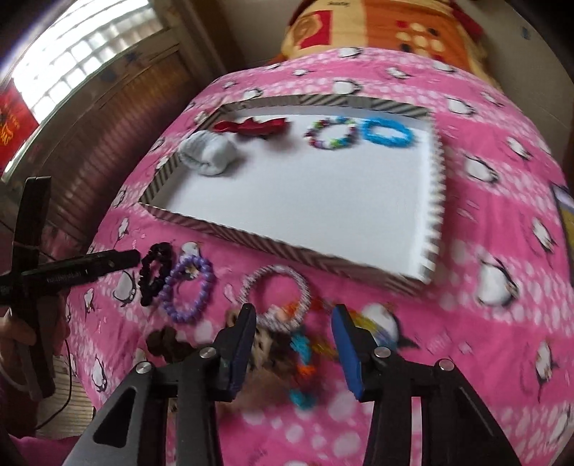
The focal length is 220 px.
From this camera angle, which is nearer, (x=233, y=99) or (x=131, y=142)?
(x=233, y=99)

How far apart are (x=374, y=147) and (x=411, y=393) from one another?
0.803ft

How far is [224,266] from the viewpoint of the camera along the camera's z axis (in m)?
0.202

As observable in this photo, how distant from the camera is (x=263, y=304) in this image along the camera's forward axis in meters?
0.177

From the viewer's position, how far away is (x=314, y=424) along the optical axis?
125 mm

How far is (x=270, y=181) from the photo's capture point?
0.234 m

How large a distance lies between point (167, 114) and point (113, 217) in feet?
1.381

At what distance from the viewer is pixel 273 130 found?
24.1cm

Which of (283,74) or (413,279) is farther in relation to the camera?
(283,74)

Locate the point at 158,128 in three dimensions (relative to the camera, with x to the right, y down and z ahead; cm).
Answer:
(-40.1, -38.8, 51.3)

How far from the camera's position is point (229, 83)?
0.416 m

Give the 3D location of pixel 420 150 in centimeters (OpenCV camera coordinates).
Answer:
(15.3, -12.1, 20.3)

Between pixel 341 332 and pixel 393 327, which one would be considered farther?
pixel 393 327

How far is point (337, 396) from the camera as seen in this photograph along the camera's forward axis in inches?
5.19

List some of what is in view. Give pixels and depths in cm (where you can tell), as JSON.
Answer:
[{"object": "multicoloured beads", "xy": [303, 350], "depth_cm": 14.3}, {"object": "white-pink bracelet", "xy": [276, 297]}]

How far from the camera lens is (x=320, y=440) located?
0.386ft

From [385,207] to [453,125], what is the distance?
0.655 ft

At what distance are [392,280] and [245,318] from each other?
9.5 cm
